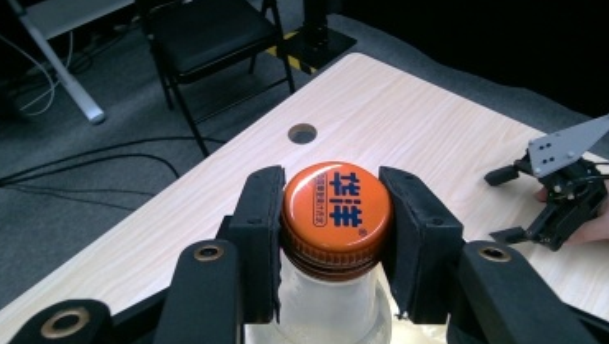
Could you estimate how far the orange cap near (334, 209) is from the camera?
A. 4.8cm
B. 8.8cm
B
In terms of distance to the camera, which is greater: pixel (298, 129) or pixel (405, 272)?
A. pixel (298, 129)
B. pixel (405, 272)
A
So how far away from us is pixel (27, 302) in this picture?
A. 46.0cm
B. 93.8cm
A
